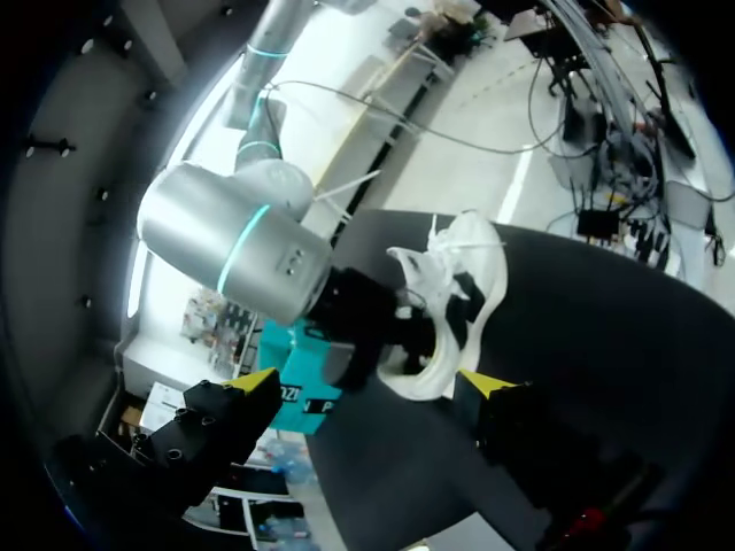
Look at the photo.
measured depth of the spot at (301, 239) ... 20.0 cm
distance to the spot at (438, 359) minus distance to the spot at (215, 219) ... 10.8 cm
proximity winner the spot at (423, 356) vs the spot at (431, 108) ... the spot at (423, 356)
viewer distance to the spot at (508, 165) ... 127.9 cm
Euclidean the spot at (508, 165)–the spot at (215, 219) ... 169.0 cm
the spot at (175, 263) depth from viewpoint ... 16.8 cm
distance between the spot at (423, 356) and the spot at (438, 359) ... 3.1 cm
